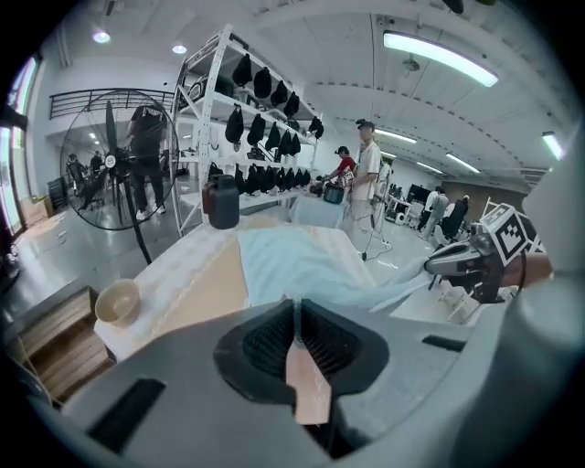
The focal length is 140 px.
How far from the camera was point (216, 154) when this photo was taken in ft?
2.70

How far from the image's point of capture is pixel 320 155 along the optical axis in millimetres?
5253

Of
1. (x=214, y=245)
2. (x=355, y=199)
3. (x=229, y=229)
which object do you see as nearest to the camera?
(x=214, y=245)

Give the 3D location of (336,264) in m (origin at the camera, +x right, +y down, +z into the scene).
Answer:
(0.147, 0.115, 0.457)

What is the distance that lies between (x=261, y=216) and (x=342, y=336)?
7.644ft

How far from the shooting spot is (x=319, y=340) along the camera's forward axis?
0.08 metres

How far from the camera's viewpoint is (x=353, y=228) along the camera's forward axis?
1.64m

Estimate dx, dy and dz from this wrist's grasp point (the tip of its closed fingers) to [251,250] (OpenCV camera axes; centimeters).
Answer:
(-15.3, 1.4, 35.1)

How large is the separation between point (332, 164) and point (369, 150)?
4.53 m

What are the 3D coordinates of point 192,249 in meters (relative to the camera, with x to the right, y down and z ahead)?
(-0.344, 0.060, 0.405)

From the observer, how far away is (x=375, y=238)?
2.81 meters

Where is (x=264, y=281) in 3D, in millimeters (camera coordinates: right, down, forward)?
(-76, 132, 344)

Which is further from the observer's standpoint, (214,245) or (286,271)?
(214,245)

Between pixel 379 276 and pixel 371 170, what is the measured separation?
4.469 feet

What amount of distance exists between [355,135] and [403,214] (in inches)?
136.76

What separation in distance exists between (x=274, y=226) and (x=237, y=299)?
0.42 meters

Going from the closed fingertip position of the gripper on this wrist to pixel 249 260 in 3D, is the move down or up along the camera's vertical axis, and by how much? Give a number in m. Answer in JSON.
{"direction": "down", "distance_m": 0.037}

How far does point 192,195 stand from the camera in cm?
120.2

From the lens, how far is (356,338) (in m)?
0.06

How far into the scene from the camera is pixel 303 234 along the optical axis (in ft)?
2.06

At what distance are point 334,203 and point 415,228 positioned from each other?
4.48m

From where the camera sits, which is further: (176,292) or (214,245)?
(214,245)

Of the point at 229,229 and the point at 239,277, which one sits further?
the point at 229,229

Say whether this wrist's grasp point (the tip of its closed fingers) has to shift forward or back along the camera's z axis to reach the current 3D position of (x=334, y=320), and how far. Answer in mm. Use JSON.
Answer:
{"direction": "back", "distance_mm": 34}

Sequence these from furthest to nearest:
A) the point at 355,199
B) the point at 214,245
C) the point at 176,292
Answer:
the point at 355,199 → the point at 214,245 → the point at 176,292

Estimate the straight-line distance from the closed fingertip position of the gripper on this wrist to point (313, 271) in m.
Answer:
0.31

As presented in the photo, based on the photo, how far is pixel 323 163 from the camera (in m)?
5.33
